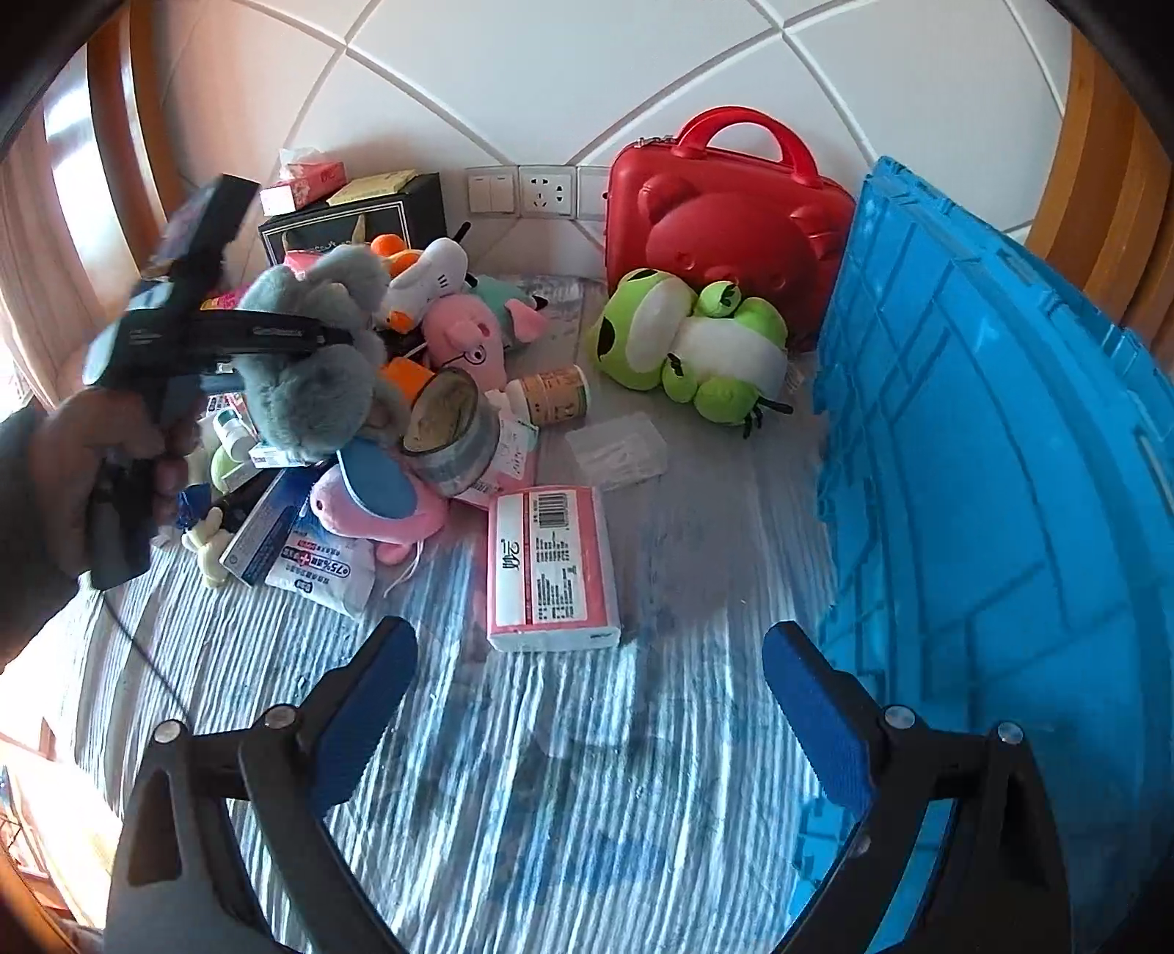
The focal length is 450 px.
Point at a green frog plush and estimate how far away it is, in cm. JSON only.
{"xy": [715, 349], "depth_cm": 41.6}
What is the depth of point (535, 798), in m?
0.263
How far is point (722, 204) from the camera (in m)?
0.387
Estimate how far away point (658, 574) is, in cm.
36.5
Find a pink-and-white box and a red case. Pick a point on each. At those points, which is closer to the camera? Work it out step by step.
Pink-and-white box: at (552, 574), depth ~ 30.7 cm
Red case: at (703, 213), depth ~ 39.9 cm
Comparison: 30.7 < 39.9
Closer: pink-and-white box
